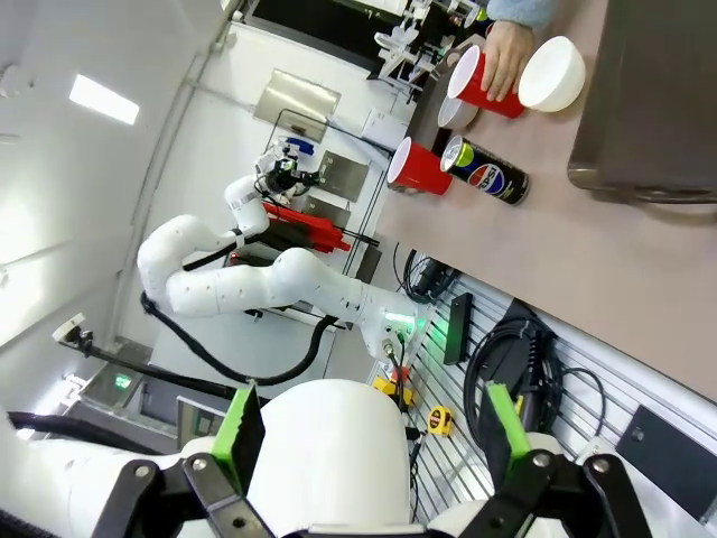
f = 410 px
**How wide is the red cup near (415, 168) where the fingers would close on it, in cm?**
8.1

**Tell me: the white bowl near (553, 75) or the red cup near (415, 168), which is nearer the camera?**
white bowl

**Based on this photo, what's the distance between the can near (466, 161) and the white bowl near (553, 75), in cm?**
16.5

